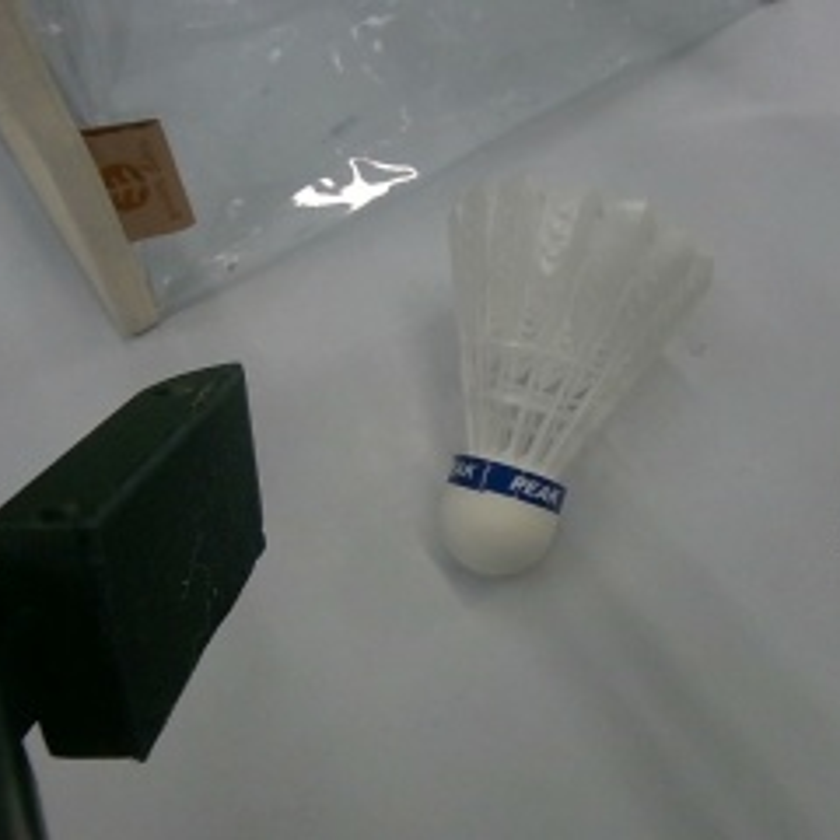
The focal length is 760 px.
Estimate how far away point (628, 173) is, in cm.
23.1
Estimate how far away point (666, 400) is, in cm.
19.3
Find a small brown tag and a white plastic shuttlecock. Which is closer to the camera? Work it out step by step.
Small brown tag: pixel (131, 148), depth ~ 17.7 cm
White plastic shuttlecock: pixel (579, 278), depth ~ 15.5 cm
Comparison: 15.5 < 17.7
Closer: white plastic shuttlecock
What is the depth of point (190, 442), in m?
0.083
